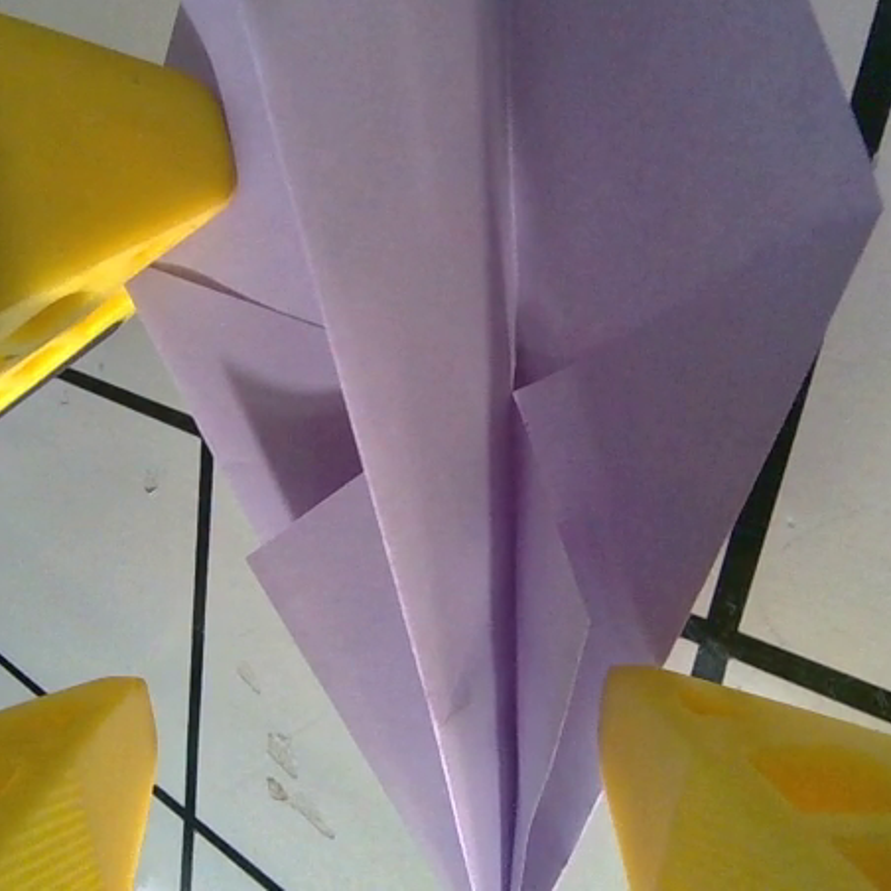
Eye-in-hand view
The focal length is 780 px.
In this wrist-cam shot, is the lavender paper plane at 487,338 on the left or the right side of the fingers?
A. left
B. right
B
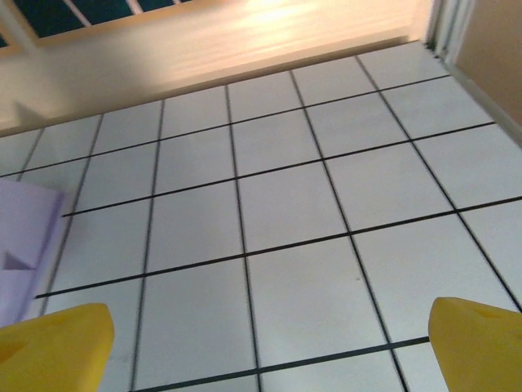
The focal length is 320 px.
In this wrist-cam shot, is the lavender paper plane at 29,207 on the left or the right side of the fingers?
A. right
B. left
B
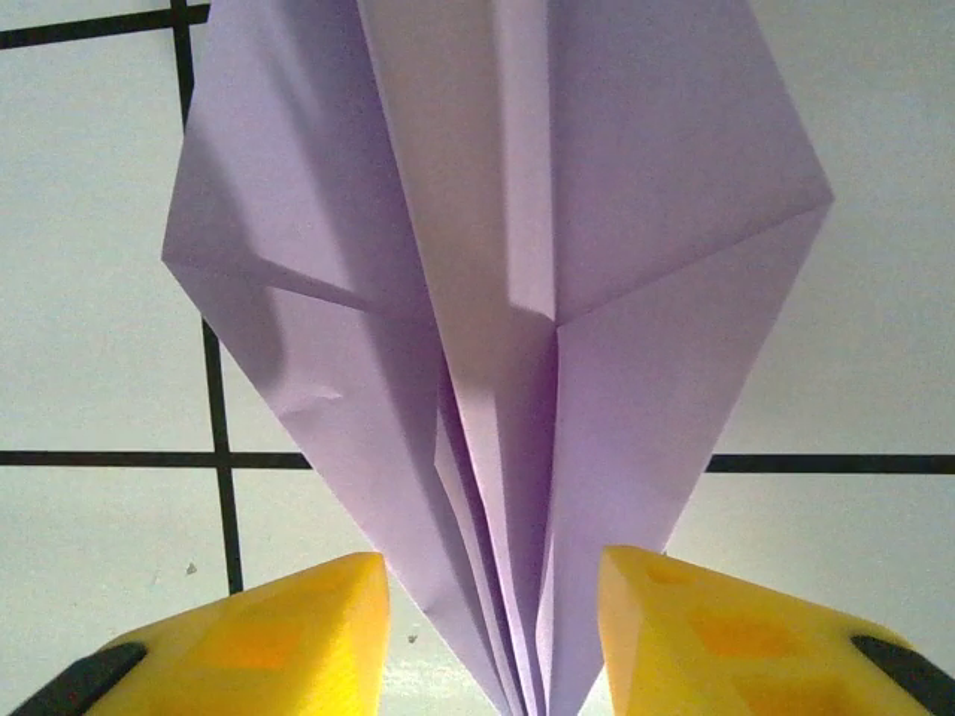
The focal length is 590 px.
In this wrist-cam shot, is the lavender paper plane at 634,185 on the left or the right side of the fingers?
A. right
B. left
A
